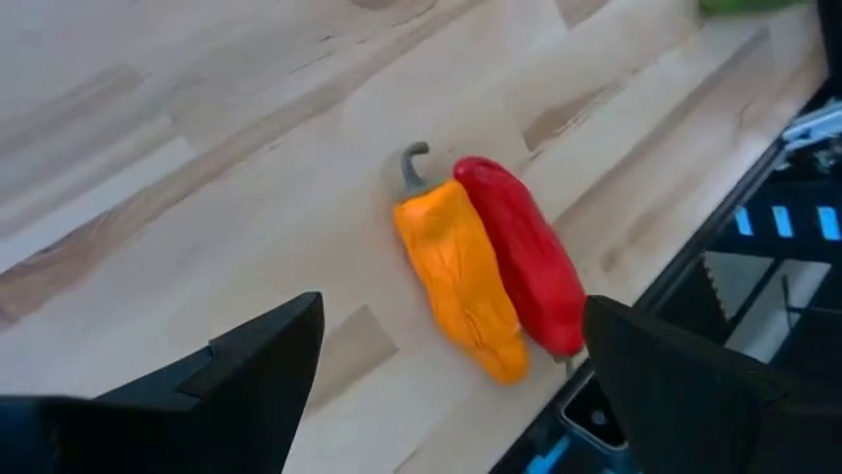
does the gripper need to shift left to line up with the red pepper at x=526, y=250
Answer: no
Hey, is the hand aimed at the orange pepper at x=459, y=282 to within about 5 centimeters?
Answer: yes
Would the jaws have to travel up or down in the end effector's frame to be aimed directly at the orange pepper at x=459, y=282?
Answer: down
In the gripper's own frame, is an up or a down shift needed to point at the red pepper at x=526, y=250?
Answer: down
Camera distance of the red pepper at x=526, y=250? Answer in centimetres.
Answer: roughly 20.9 centimeters
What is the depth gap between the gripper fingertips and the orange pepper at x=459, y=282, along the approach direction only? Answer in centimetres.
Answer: roughly 7.9 centimeters
